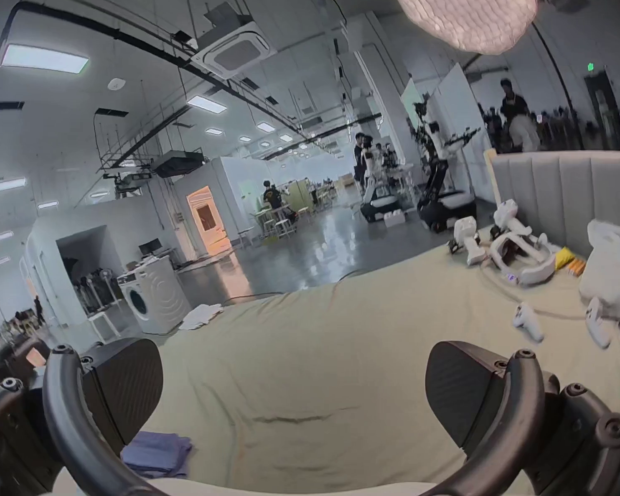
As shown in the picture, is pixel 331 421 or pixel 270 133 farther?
pixel 270 133

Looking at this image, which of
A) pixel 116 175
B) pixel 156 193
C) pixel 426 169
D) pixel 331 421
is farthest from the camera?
pixel 156 193

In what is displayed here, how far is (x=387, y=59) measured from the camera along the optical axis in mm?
4712

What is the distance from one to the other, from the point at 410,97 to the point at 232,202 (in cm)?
566.5

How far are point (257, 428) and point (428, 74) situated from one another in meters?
9.087

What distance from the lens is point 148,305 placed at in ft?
7.603

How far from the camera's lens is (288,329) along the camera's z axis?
0.948 m

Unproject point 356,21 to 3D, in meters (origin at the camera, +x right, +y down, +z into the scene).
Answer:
(0.878, -3.855, 2.777)

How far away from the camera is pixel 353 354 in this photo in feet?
2.228

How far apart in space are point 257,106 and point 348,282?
619.1 cm

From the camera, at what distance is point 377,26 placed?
4.364 meters

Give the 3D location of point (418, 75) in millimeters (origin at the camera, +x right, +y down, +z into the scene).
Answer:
(3674, -5519, 5860)

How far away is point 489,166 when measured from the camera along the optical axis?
95.2 centimetres

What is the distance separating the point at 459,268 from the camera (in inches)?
33.97

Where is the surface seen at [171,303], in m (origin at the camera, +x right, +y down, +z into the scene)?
(-1.702, 0.729, 2.568)

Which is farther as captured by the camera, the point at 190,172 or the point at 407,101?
the point at 190,172

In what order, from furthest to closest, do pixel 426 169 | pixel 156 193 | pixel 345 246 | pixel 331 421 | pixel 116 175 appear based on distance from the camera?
pixel 156 193 > pixel 116 175 > pixel 345 246 > pixel 426 169 > pixel 331 421

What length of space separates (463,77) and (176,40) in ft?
17.475

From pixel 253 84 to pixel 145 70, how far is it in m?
3.737

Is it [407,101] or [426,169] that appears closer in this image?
[426,169]

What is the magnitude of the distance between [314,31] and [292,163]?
168.32 inches

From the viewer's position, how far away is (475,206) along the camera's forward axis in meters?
2.334

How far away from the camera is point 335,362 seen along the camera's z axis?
0.667 metres
